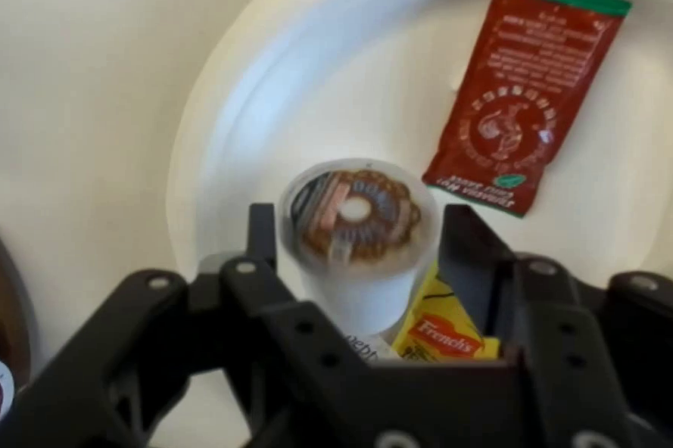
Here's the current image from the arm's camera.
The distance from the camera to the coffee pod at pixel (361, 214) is 16.3cm.
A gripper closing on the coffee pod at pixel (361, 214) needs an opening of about 4.4cm.
